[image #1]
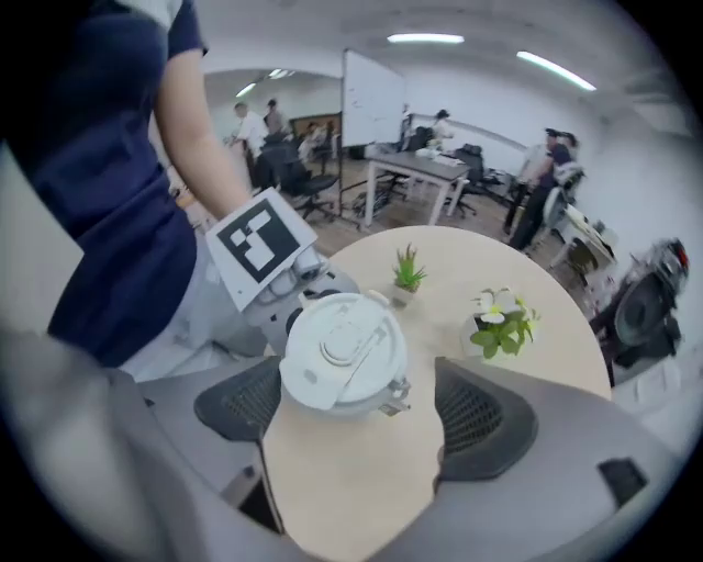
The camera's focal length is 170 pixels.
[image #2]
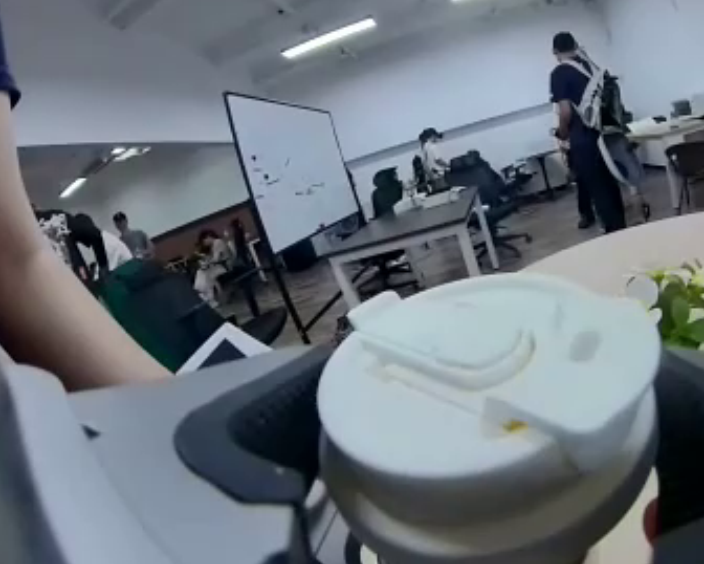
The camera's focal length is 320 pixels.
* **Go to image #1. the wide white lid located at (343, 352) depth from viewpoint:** 10.7 centimeters.
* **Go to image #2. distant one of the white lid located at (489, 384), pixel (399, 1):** Pixel (399, 1).
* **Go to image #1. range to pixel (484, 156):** 239.9 centimeters.
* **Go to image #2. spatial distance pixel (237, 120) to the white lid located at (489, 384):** 182.3 centimeters.
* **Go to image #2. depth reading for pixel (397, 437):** 6.8 centimeters.
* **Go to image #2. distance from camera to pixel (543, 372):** 6.2 centimeters.
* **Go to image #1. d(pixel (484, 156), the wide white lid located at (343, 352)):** 433.1 centimeters.
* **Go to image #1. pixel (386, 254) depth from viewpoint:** 44.8 centimeters.
